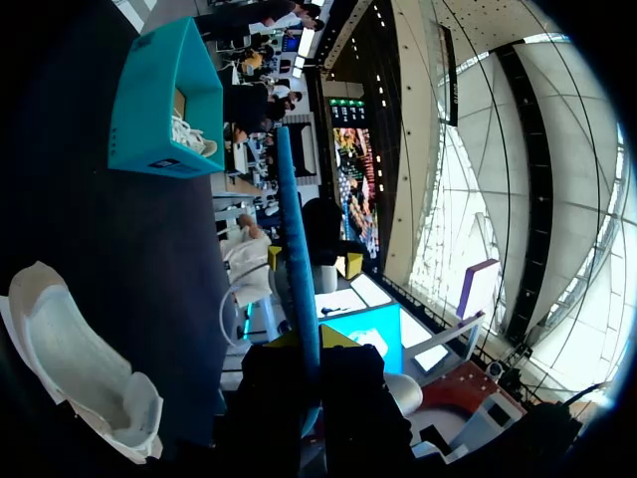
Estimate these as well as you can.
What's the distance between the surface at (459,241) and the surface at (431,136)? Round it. 3.0 meters
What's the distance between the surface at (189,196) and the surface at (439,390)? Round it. 3.0 meters
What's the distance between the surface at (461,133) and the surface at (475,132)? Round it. 0.5 meters
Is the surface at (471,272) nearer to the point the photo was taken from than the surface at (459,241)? Yes
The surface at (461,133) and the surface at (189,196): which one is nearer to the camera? The surface at (189,196)
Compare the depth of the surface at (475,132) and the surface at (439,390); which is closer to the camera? The surface at (439,390)
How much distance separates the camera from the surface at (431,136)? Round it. 4.8 meters
